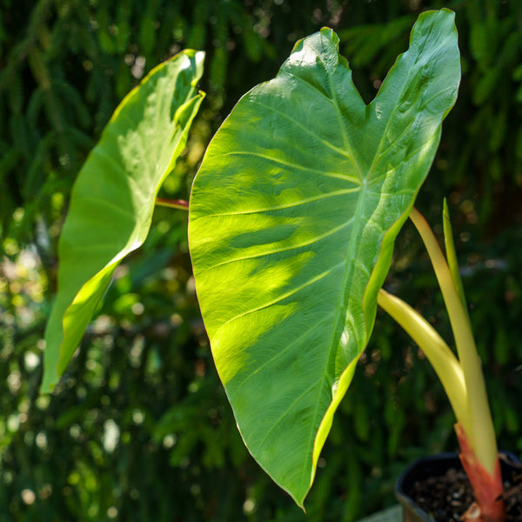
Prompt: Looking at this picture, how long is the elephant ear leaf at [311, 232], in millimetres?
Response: I'd say 464 mm.

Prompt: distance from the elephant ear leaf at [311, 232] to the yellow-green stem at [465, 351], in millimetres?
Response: The distance is about 226 mm.

